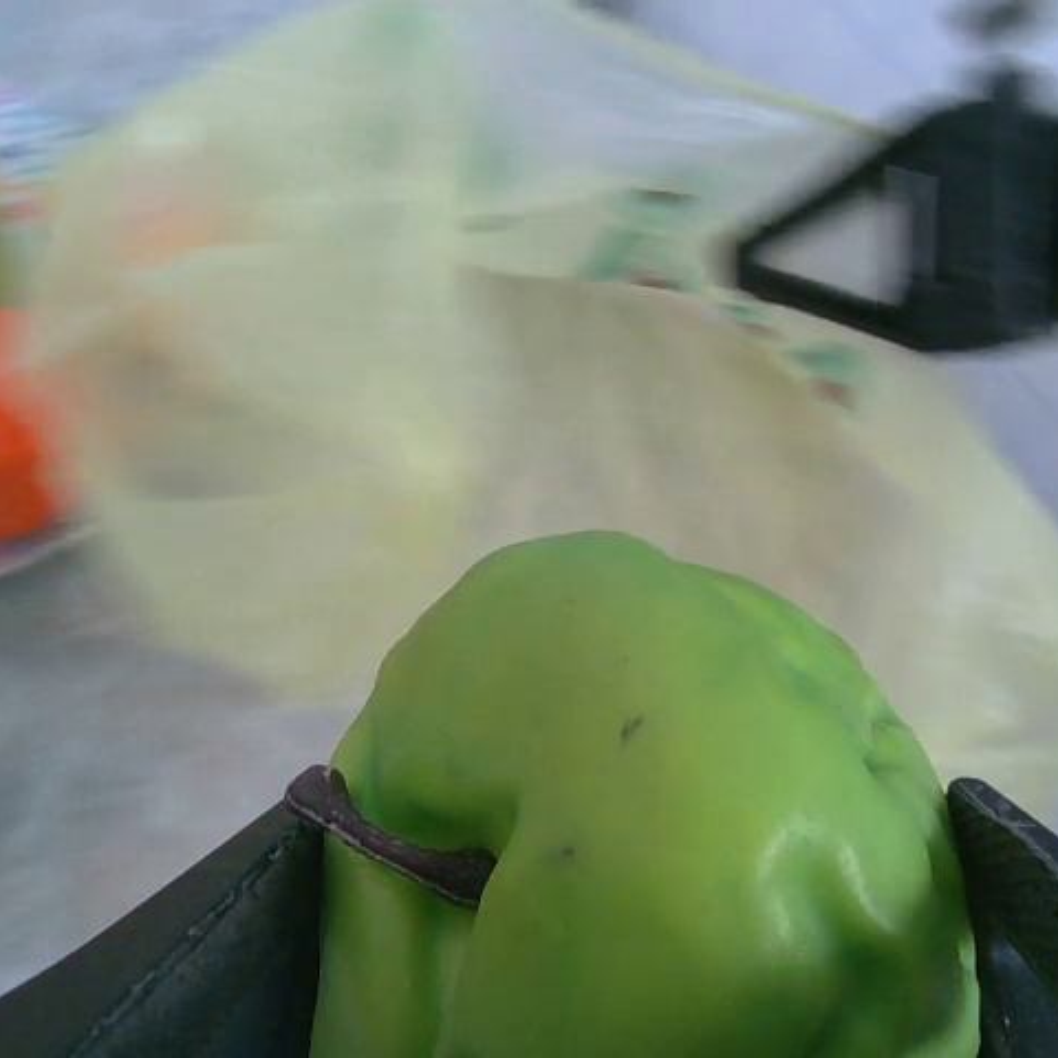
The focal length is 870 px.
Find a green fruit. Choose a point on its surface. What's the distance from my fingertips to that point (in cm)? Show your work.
Where the fingertips would meet: at (639, 830), depth ≈ 9.6 cm
Green fruit: at (697, 792), depth ≈ 6.9 cm
Ahead = object depth − fingertip depth = 6.9 − 9.6 = -2.7 cm
Right of the fingertips ≈ 0.4 cm
Down from the fingertips ≈ -1.2 cm
Straight-line distance = √(ahead² + right² + down²) = √((-2.7)² + 0.4² + (-1.2)²) = 3.0 cm
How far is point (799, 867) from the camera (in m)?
0.069
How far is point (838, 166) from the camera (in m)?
0.256
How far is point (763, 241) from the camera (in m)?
0.282
